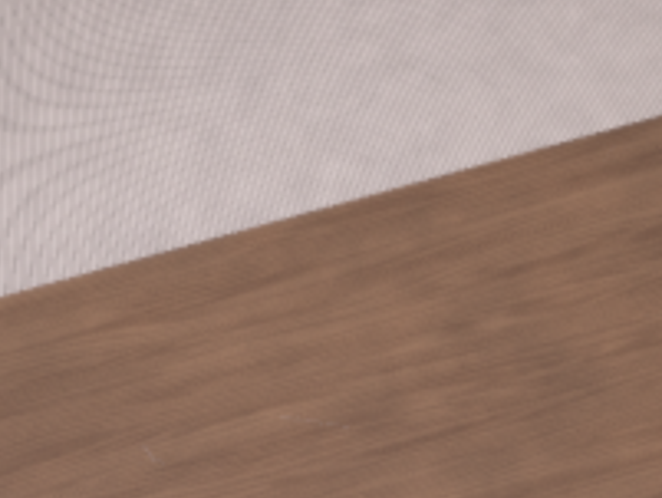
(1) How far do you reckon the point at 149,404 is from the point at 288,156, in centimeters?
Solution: Close to 128.3 cm.
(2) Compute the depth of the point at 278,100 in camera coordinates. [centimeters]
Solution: It's roughly 191.8 cm from the lens.
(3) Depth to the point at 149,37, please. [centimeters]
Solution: Close to 208.6 cm.
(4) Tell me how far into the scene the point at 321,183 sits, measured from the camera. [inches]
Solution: 70.1 in.
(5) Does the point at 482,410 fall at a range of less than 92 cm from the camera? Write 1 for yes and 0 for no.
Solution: 1
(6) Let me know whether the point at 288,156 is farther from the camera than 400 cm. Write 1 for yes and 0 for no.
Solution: 0
